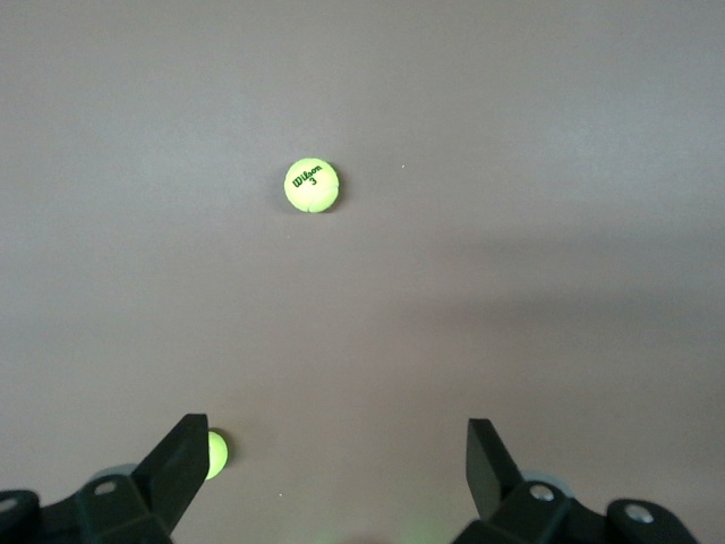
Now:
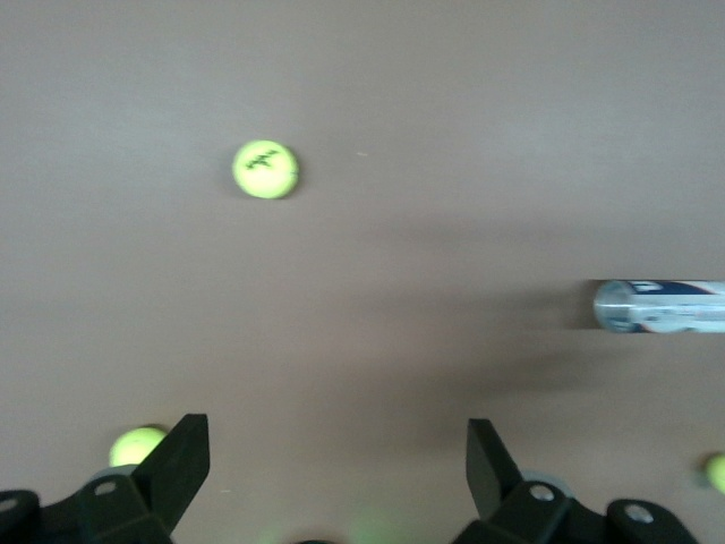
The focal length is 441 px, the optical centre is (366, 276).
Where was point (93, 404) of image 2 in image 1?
[160, 407]
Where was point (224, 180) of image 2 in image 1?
[274, 197]
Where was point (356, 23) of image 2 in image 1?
[394, 41]
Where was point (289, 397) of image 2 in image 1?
[339, 403]
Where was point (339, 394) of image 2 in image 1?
[387, 402]
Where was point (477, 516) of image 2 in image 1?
on the gripper
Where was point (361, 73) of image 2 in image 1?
[401, 88]
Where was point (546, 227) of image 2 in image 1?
[596, 230]
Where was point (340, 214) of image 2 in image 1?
[384, 225]
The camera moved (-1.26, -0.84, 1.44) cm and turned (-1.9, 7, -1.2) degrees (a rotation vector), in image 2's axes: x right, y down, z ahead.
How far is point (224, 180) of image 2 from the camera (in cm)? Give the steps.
Same point in image 1: (274, 197)
Lens distortion: small
Without the rotation = (274, 197) rotated by (1.9, -7, 1.2) degrees = (217, 176)
Disparity in x = 217 - 224 = -7 px, too small to triangulate
Depth ≈ 55.8 cm
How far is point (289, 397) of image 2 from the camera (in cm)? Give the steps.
Same point in image 1: (339, 403)
Lens distortion: small
Without the rotation = (339, 403) rotated by (1.9, -7, 1.2) degrees = (282, 388)
Disparity in y = 388 - 397 = -9 px, too small to triangulate
Depth ≈ 63.1 cm
